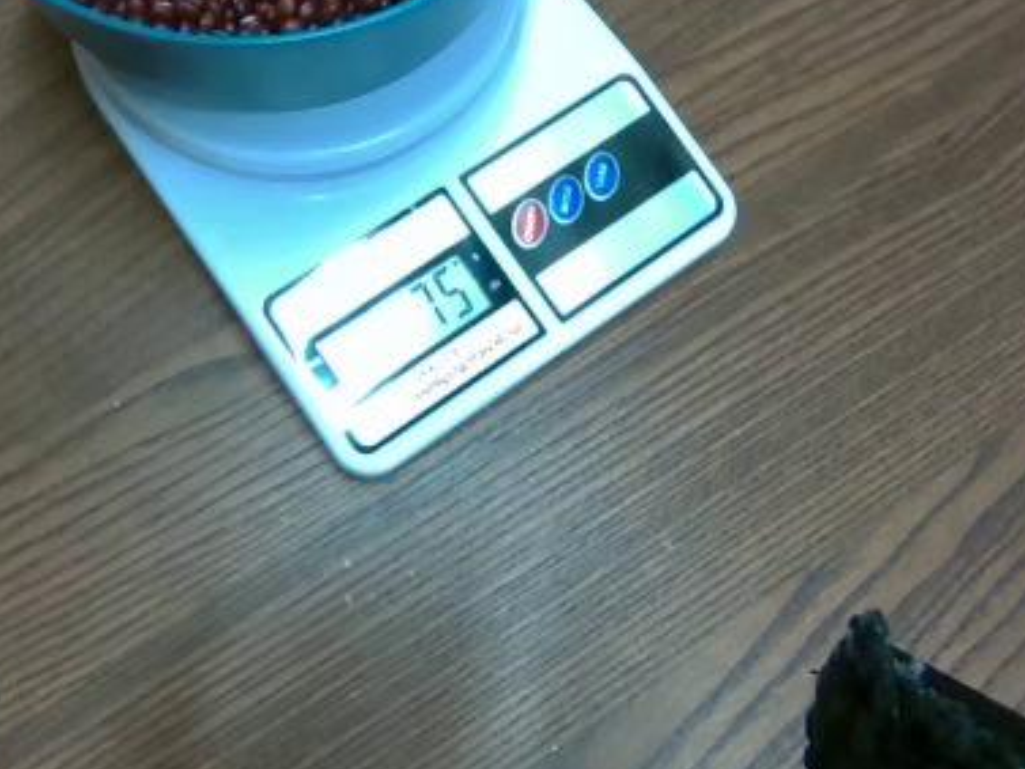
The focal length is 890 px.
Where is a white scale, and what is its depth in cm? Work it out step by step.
Location: (430, 224)
Edge pixels: (213, 275), (597, 14)
Span in the image = √((597 − 213)² + (275 − 14)²) = 464 px
Physical span ≈ 15.2 cm
Distance from the camera = focal length × physical span ÷ span in the image = 890 × 15.2 ÷ 464 = 29.2 cm
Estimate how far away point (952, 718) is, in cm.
7.6
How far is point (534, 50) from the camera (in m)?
0.28
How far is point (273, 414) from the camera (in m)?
0.28
